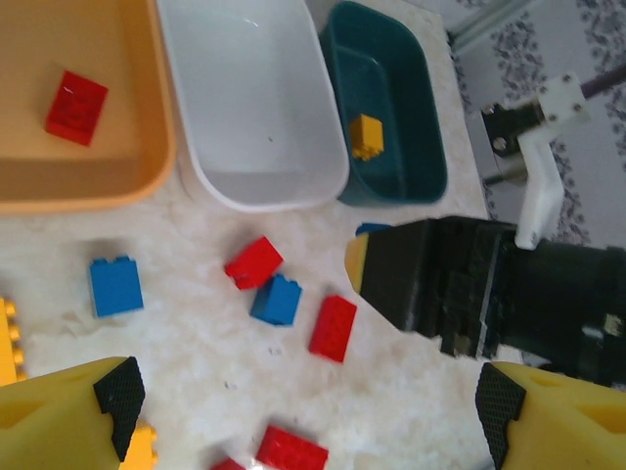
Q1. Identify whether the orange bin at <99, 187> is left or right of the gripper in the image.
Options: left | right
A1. left

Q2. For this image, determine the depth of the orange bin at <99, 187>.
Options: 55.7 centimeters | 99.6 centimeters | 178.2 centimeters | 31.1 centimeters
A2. 31.1 centimeters

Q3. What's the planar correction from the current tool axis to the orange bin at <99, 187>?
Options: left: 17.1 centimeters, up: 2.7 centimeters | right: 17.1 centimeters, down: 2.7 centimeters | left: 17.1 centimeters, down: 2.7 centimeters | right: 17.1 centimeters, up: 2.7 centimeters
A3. left: 17.1 centimeters, down: 2.7 centimeters

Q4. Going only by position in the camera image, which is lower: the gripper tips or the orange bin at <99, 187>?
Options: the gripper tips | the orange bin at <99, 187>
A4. the gripper tips

